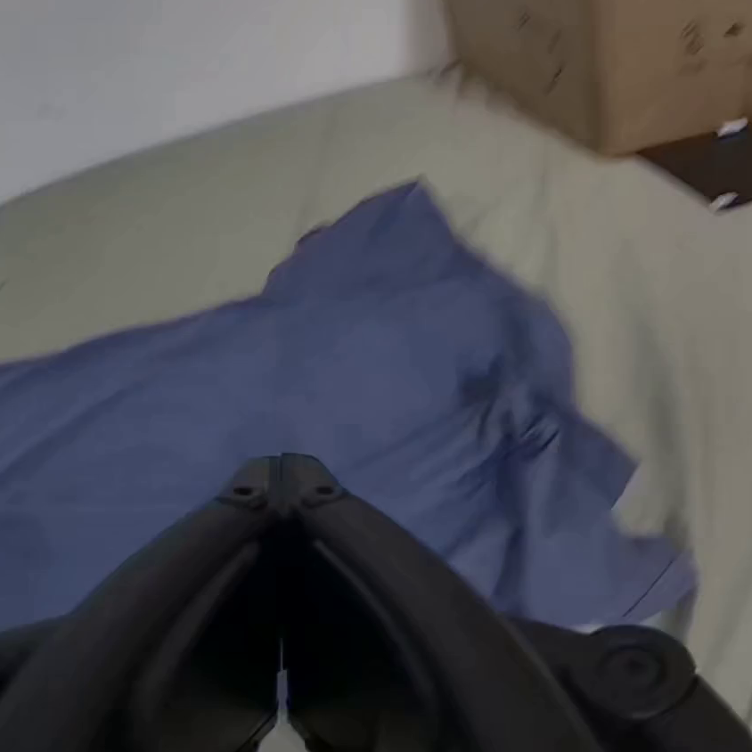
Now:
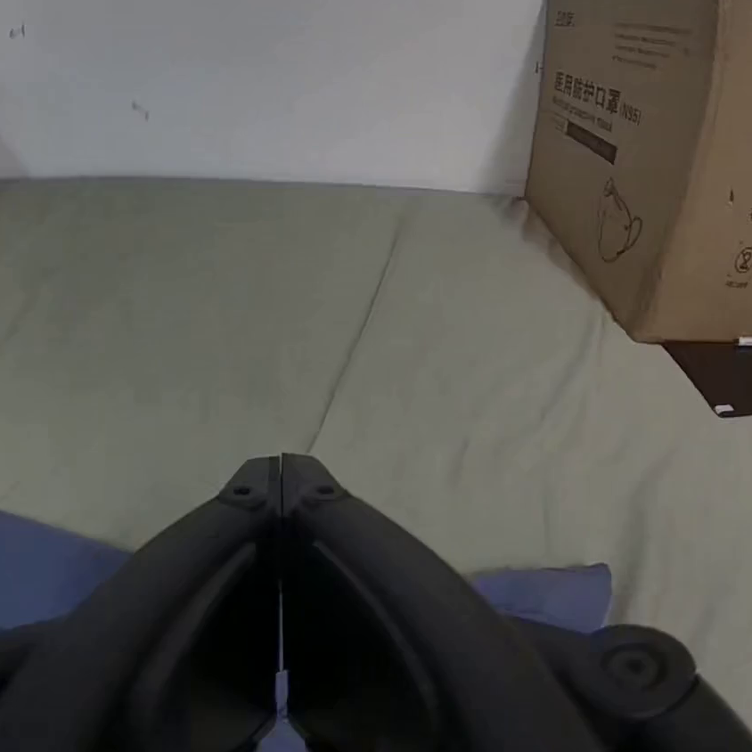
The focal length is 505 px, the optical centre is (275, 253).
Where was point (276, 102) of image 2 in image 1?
[176, 56]
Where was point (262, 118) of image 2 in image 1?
[168, 76]
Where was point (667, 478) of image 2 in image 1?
[674, 292]
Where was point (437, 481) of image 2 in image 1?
[401, 368]
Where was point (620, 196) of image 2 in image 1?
[536, 19]
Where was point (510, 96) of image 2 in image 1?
out of view
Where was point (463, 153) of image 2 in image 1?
[378, 40]
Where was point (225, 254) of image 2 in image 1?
[158, 215]
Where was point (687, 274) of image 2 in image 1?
[631, 73]
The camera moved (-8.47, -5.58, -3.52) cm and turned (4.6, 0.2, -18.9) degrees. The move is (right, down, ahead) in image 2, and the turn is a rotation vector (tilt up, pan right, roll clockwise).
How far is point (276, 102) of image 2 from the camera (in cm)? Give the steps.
In image 1: (176, 56)
Lens distortion: too large to triangulate
Estimated depth ≈ 109.6 cm
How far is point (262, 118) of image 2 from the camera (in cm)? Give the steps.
In image 1: (168, 76)
Lens distortion: too large to triangulate
Estimated depth ≈ 111.6 cm
